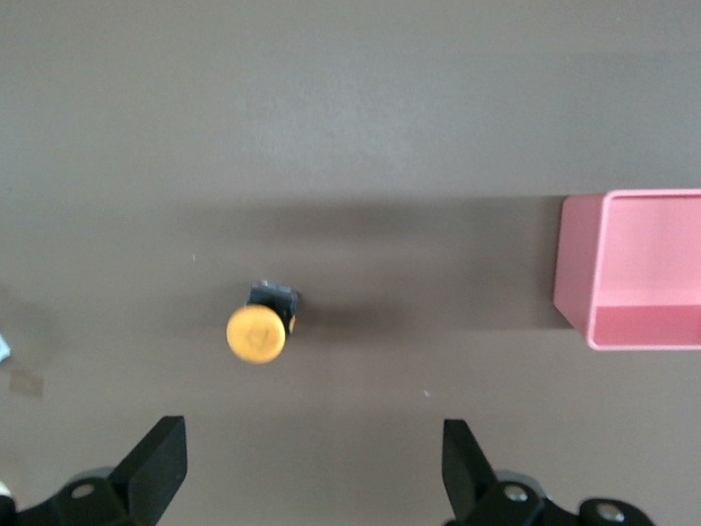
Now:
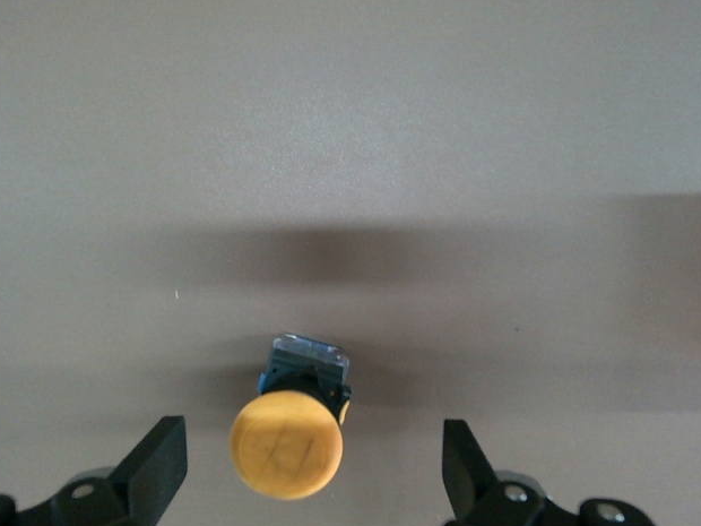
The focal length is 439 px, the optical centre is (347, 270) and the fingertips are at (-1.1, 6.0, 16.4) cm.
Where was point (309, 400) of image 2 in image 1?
[267, 310]
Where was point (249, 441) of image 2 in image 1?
[236, 331]
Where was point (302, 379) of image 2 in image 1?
[266, 304]
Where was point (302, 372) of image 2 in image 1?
[267, 301]
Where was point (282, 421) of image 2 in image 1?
[252, 320]
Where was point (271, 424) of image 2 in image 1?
[247, 322]
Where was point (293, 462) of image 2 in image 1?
[259, 341]
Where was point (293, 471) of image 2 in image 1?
[259, 346]
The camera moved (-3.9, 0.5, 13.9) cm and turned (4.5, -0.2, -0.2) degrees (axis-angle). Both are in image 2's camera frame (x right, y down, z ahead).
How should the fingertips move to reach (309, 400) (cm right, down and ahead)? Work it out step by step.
Match in image 1: (267, 310)
Lens distortion: small
With the camera's turn undone = (267, 310) rotated by (-4.5, 0.2, 0.2) degrees = (268, 345)
Parallax in y = 345 - 400 = -55 px
Pixels from centre = 345 - 270 = 75 px
Depth = (focal length * move down - pixels from centre * move ahead) / parallax = (439 * 0.5 - 75 * 13.9) / (-55) = (219.5 - 1042.5) / (-55) = -823 / (-55) = 15.0 cm
Right of the camera = (x - centre x) * depth / focal length = (309 - 347) * 15.0 / 439 = -1.3 cm
Down from the camera = (y - centre y) * depth / focal length = (400 - 270) * 15.0 / 439 = 4.4 cm
Offset = (right, down, depth) - fingertips = (-1.3, 4.4, 15.0) - (-1.1, 6.0, 16.4) = (-0.2, -1.6, -1.4) cm
Between the fingers? maybe
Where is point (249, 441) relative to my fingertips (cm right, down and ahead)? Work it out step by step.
Match in image 1: (236, 331)
Lens distortion: small
With the camera's turn undone = (236, 331) rotated by (-4.5, 0.2, 0.2) degrees = (236, 366)
Parallax in y = 366 - 441 = -75 px
Pixels from centre = 366 - 270 = 96 px
Depth = (focal length * move down - pixels from centre * move ahead) / parallax = (439 * 0.5 - 96 * 13.9) / (-75) = (219.5 - 1334.4) / (-75) = -1114.9 / (-75) = 14.9 cm
Right of the camera = (x - centre x) * depth / focal length = (249 - 347) * 14.9 / 439 = -3.3 cm
Down from the camera = (y - centre y) * depth / focal length = (441 - 270) * 14.9 / 439 = 5.8 cm
Offset = (right, down, depth) - fingertips = (-3.3, 5.8, 14.9) - (-1.1, 6.0, 16.4) = (-2.2, -0.2, -1.5) cm
Between the fingers? maybe
